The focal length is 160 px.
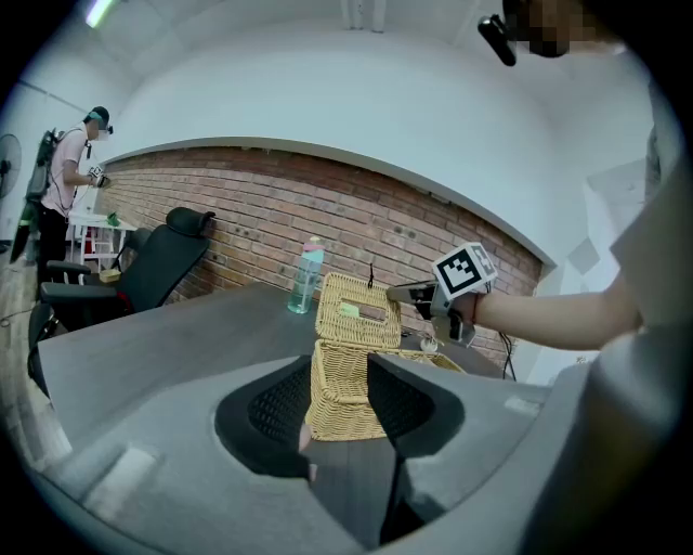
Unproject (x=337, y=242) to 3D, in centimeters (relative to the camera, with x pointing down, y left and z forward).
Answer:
(-16.1, 4.1, 76.9)

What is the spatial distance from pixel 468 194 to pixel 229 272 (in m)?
1.275

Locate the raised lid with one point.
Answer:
(360, 313)

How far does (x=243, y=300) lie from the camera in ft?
1.636

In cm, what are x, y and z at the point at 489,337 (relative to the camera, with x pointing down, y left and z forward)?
(39.0, -90.9, 79.5)

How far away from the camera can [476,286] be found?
0.194 metres

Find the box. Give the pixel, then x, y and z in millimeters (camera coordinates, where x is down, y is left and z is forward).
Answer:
(349, 379), at (207, -7, 293)

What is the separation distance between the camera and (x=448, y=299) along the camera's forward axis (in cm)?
22.1

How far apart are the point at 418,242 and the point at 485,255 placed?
0.572 m

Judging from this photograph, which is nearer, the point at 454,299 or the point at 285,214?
the point at 454,299

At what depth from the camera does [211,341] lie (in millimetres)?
260

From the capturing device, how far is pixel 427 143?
0.581 meters

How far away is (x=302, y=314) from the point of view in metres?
0.567

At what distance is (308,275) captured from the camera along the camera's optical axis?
561 mm

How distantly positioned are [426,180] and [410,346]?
704 millimetres

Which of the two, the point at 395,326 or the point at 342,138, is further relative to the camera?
the point at 342,138

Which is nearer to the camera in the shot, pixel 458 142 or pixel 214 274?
pixel 458 142

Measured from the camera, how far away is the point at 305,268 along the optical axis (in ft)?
1.815

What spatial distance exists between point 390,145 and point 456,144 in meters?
0.349
